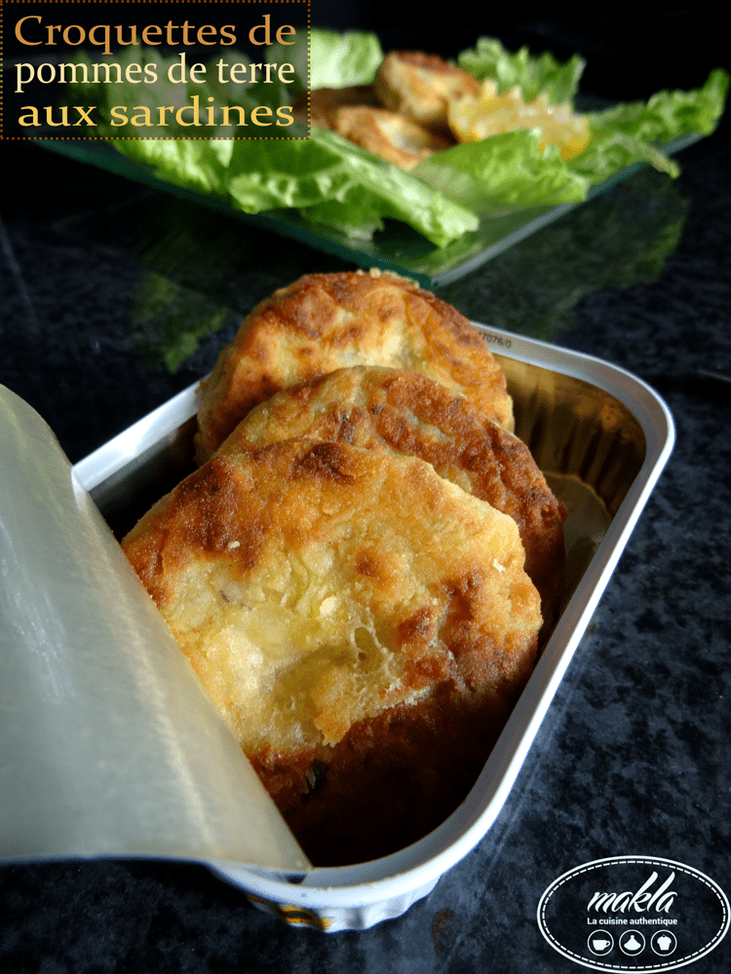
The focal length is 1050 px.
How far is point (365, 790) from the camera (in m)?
0.18
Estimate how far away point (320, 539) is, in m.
0.19
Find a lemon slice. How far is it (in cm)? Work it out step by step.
Pixel: (518, 117)
Edge pixels: (448, 108), (588, 130)
Apparent size = √((588 − 448)² + (130 − 108)²) = 142 px
True size ≈ 5.2 cm
Distance from the camera = focal length × true size / apparent size = 1050 × 5.2 / 142 = 38.5 cm
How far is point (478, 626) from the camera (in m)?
0.18
